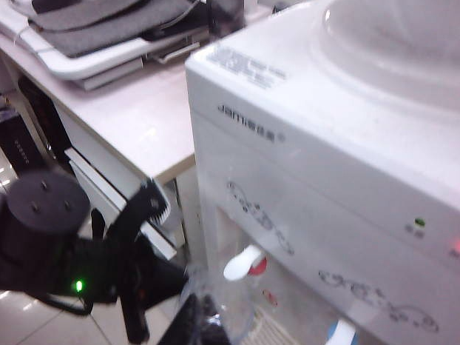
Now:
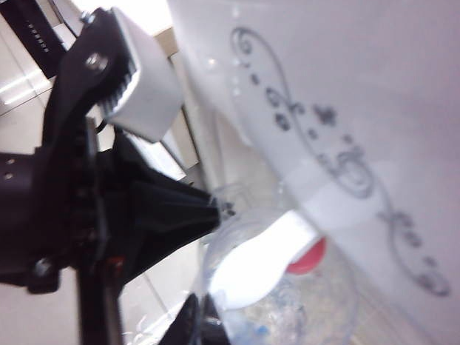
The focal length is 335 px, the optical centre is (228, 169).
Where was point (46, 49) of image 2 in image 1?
[27, 160]
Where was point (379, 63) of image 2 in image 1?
[266, 195]
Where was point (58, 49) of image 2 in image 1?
[37, 160]
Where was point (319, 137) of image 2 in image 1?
[256, 213]
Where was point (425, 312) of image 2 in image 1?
[293, 265]
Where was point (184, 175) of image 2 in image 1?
[175, 252]
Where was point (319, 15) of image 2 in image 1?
[252, 184]
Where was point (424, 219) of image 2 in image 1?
[283, 231]
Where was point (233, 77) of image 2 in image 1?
[226, 195]
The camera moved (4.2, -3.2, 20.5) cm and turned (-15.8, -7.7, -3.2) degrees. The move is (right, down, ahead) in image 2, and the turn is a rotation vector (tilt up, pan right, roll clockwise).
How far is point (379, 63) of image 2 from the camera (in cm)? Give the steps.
Match in image 1: (266, 195)
Lens distortion: small
Without the rotation = (266, 195) rotated by (15.8, 7.7, 3.2) degrees = (315, 105)
Disparity in x = 315 − 379 = -64 px
Pixels from centre = 315 − 228 = 87 px
Depth = (focal length × move right − pixels from centre × move ahead) / disparity = (335 × 4.2 − 87 × 20.5) / (-64) = (1407 − 1783.5) / (-64) = -376.5 / (-64) = 5.9 cm
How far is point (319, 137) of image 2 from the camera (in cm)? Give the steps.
Match in image 1: (256, 213)
Lens distortion: small
Without the rotation = (256, 213) rotated by (15.8, 7.7, 3.2) degrees = (303, 123)
Disparity in x = 303 − 319 = -16 px
Pixels from centre = 303 − 228 = 75 px
Depth = (focal length × move right − pixels from centre × move ahead) / disparity = (335 × 4.2 − 75 × 20.5) / (-16) = (1407 − 1537.5) / (-16) = -130.5 / (-16) = 8.2 cm
